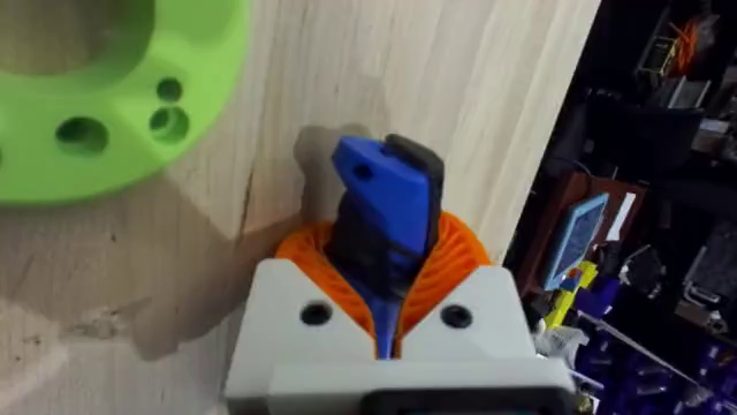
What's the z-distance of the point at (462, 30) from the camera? 22.1cm.
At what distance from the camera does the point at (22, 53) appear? 9.3cm.
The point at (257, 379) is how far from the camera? 11.4cm.
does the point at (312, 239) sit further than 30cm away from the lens No.
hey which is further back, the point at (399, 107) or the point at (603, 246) The point at (603, 246).
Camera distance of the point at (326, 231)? 17.3cm.
